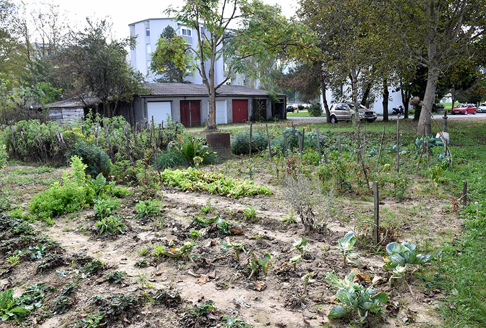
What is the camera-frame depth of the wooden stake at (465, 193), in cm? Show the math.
Edges: (464, 180), (464, 206)
Physical size across the line of sight ≈ 36.9 cm
Apparent size = 206 - 180 = 26 px
Focal length ≈ 360 px
Depth = focal length * physical size / apparent size = 360 * 36.9 / 26 = 510.9 cm
